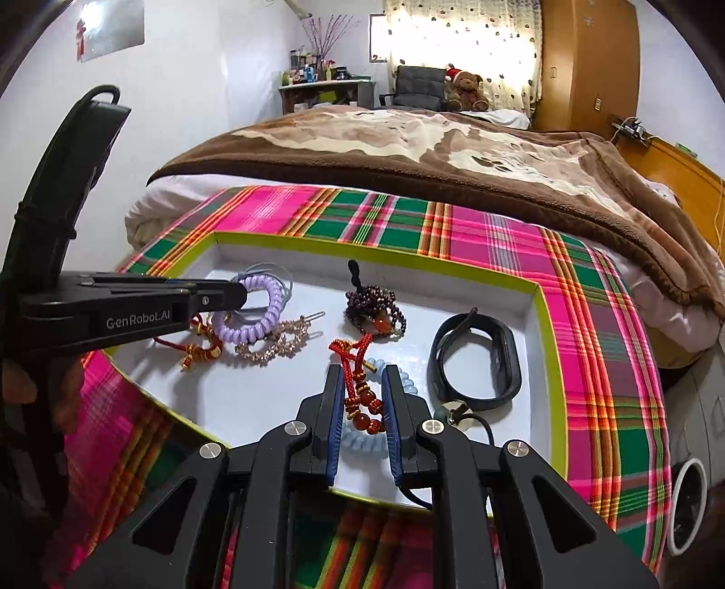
> What's the camera depth reading for the spot at pixel (277, 341)? Measure in m. A rough figure will do. Digits only.
0.17
> Would you say the spot at pixel (208, 286) or the spot at pixel (412, 420) is farther from the camera?
spot at pixel (208, 286)
> What distance separates the spot at pixel (239, 345) from the spot at pixel (532, 100)? Measure in m. A rough figure will do. Digits only.
2.65
> How far do you reckon the spot at pixel (412, 420) is from the spot at pixel (277, 341)? Measure in m. A rough figure will do. Digits only.
0.11
> Distance of the spot at pixel (314, 224) relative to the spot at pixel (226, 431)? Measure in m. A rough figure will do. Digits only.
0.22
